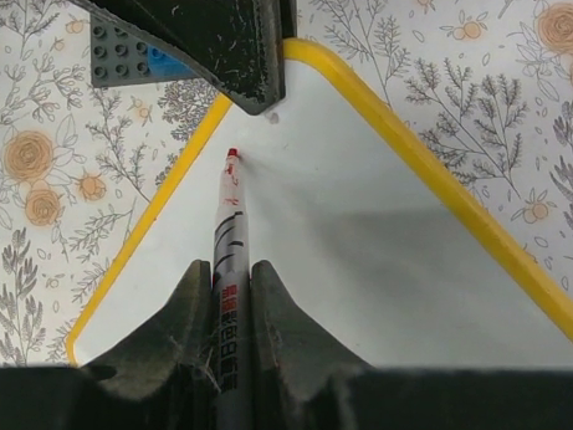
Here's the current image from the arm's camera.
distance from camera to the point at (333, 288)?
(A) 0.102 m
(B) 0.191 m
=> B
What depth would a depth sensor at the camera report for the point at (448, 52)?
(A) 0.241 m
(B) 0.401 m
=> B
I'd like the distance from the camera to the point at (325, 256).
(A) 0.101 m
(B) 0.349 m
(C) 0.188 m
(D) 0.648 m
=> C
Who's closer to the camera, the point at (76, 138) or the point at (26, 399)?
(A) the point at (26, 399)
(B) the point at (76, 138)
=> A
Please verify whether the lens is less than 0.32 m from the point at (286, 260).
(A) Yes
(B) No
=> A
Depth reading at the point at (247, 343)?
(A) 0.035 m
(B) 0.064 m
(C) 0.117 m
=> C
